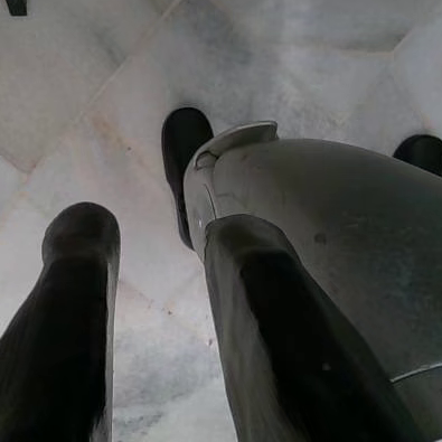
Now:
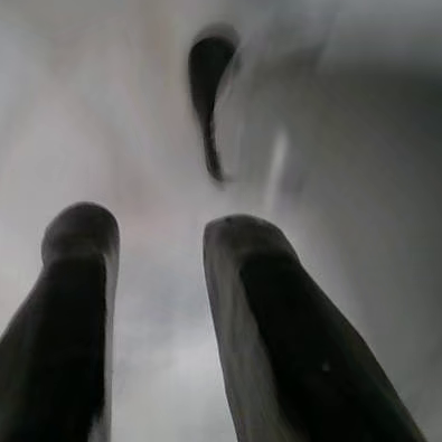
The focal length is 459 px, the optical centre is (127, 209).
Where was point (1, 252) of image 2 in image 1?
out of view
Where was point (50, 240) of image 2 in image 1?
on the gripper
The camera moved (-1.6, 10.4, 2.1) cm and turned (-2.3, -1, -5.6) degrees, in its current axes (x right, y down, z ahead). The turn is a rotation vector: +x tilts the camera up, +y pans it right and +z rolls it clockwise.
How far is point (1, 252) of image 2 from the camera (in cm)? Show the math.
In image 1: out of view, so can't triangulate
Estimated depth ~ 65.7 cm
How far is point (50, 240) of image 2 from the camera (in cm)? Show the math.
In image 1: it moves with the camera, so can't triangulate
Estimated depth ~ 8.5 cm
